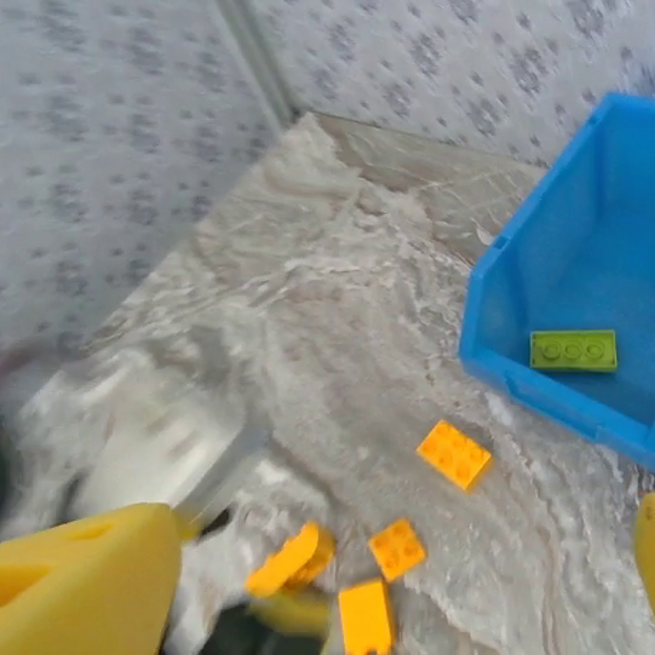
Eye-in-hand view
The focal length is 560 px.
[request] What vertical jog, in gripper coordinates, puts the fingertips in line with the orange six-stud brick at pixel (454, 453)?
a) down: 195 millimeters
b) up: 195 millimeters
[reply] a
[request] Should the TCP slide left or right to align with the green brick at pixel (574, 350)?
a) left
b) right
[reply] b
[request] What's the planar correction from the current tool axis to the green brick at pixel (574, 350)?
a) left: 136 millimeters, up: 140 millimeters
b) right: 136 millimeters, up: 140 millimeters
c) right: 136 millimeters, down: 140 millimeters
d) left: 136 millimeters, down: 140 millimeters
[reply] c
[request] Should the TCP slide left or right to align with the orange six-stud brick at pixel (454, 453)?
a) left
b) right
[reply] b
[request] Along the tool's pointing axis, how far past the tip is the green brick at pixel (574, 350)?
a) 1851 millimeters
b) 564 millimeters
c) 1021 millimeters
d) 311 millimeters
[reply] d
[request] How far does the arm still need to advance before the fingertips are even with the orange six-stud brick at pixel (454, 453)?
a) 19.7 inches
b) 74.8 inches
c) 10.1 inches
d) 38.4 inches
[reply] c
